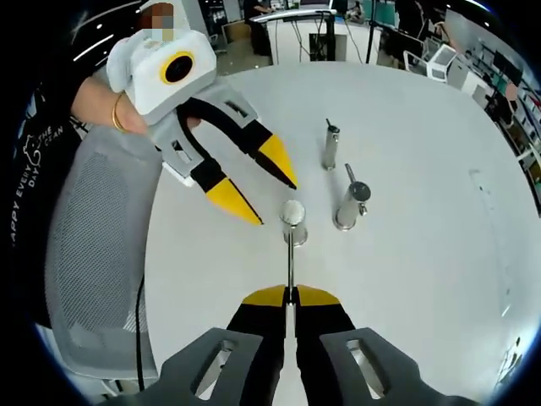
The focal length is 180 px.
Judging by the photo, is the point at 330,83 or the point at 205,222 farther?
the point at 330,83

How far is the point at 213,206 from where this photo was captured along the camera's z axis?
0.713ft

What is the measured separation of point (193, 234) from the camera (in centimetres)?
20.4

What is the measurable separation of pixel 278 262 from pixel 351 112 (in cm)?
27.2

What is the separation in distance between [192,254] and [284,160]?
154 millimetres

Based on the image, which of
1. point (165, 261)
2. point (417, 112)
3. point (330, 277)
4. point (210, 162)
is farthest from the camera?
point (417, 112)

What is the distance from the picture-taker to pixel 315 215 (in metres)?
0.197

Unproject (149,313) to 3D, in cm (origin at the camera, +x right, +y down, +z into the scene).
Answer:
(-18.0, 14.6, 16.0)

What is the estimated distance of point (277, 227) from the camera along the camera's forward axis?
196 millimetres

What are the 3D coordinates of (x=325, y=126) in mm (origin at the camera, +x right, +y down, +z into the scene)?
(69, -126, 258)

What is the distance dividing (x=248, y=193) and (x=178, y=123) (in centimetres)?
12.1

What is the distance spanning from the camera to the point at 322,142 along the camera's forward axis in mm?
243

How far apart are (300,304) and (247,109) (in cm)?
15.2

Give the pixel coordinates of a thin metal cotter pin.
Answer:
[289,258]

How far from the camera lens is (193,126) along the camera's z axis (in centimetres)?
16.4

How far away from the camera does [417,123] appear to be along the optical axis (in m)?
0.249

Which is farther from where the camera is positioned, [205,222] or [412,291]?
[205,222]

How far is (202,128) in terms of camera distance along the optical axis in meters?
0.296
